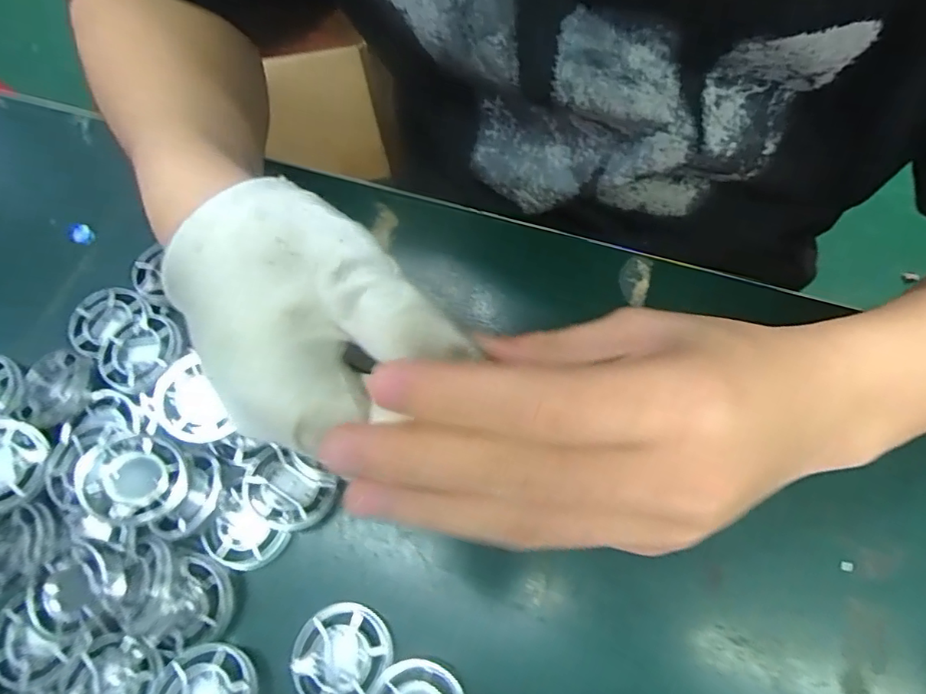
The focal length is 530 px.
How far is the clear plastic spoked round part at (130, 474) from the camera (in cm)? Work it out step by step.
Endpoints: (72, 480), (188, 480)
Real span ≈ 5.1 cm
Span in pixels = 188 - 72 = 116 px
Depth = focal length · real span / span in pixels = 530 · 5.1 / 116 = 23.3 cm
